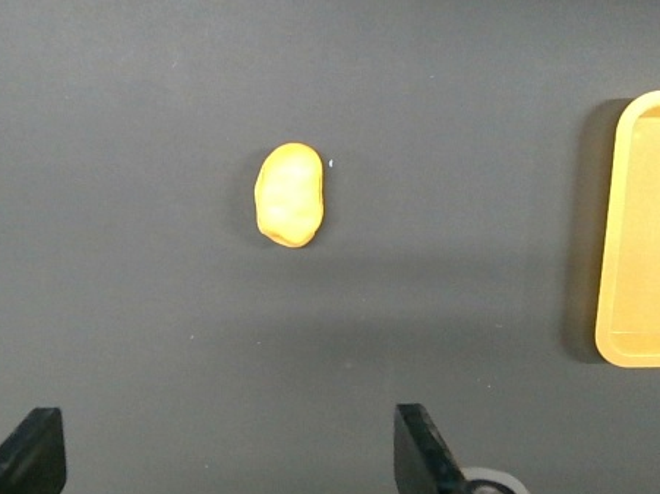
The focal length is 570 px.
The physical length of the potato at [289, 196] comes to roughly 9 centimeters.
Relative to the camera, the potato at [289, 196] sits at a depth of 50 centimeters.
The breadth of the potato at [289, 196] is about 6 centimeters.
